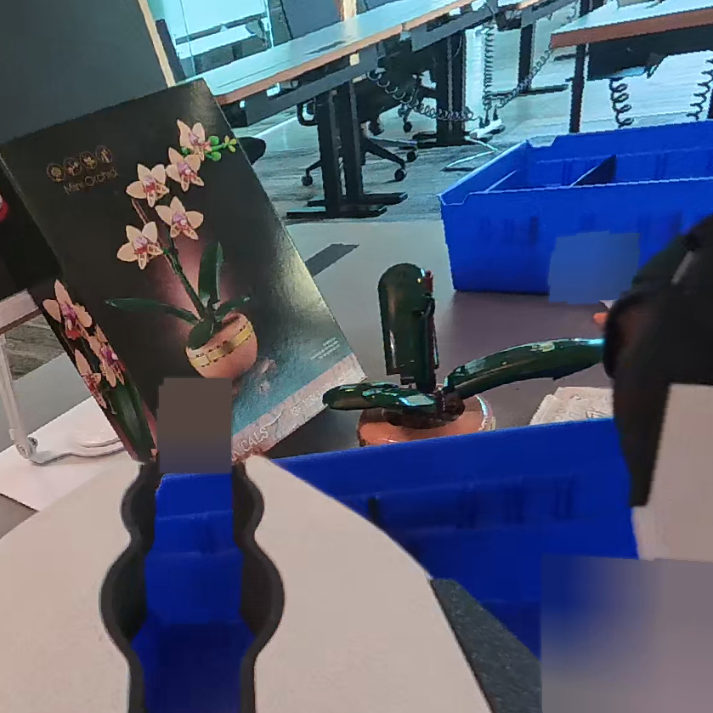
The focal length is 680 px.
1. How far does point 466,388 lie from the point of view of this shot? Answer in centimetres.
Roughly 42.7 centimetres.
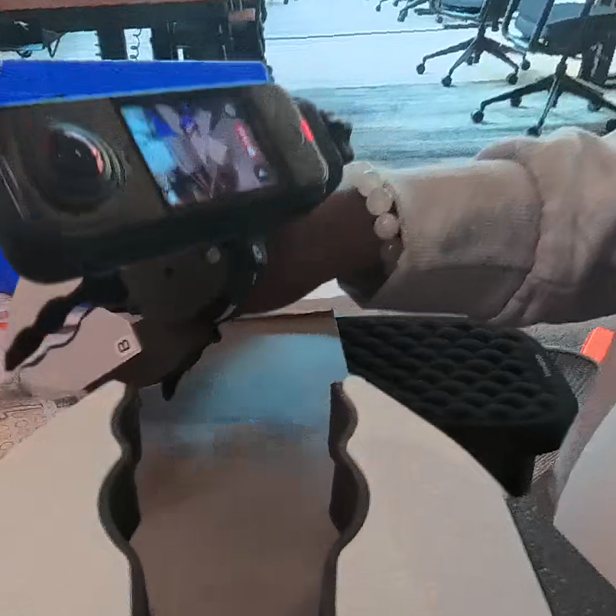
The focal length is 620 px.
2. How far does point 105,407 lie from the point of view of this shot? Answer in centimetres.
Roughly 11.0 centimetres.
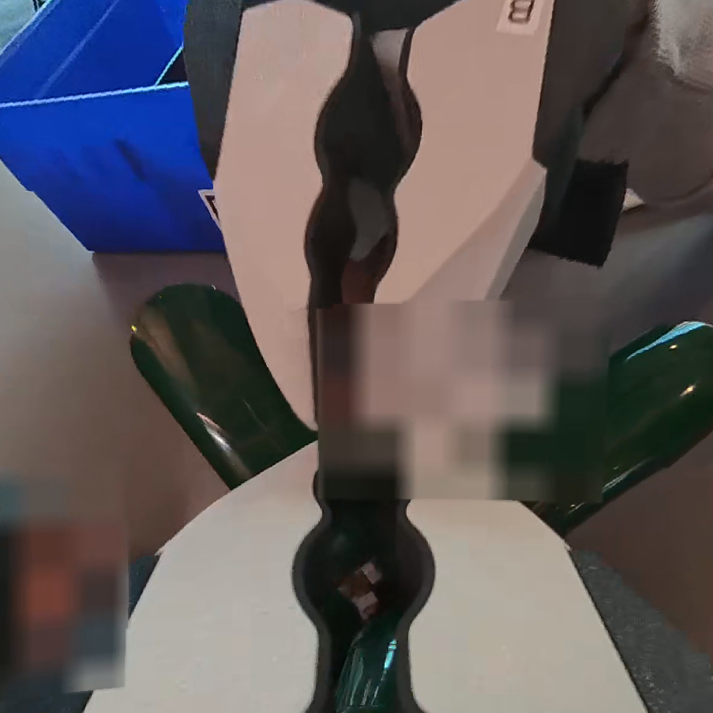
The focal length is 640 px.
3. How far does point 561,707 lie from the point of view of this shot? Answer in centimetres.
Roughly 6.4 centimetres.
